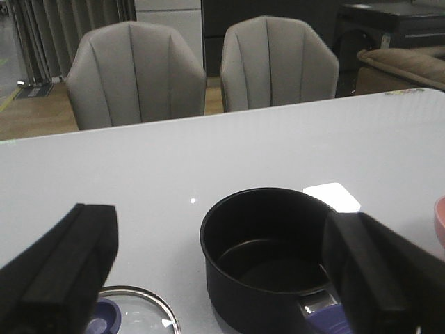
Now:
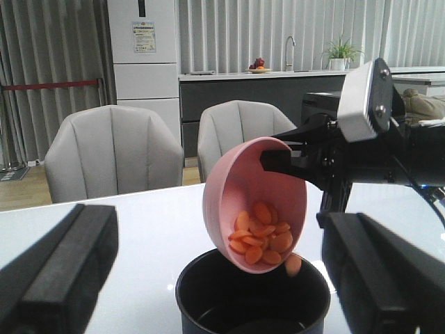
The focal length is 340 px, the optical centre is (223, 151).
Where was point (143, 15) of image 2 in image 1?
out of view
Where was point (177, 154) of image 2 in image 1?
[199, 79]
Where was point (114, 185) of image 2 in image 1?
[136, 108]
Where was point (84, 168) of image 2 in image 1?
[106, 91]
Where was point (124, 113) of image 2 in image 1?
[144, 30]
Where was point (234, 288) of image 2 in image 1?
[257, 229]
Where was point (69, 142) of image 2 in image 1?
[89, 62]
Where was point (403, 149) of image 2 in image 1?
out of view
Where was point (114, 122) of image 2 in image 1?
[133, 41]
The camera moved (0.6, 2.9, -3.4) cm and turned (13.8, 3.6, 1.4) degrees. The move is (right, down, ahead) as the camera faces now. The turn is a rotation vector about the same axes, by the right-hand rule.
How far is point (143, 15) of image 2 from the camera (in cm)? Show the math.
Same point in image 1: out of view, so can't triangulate
Depth by eye ≈ 295.7 cm
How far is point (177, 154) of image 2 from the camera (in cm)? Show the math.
Same point in image 1: (199, 79)
Lens distortion: small
Without the rotation = (199, 79) rotated by (-13.8, -3.6, -1.4) degrees = (177, 163)
Shift in y = 163 - 154 = 9 px, too small to triangulate
Depth by eye ≈ 128.3 cm
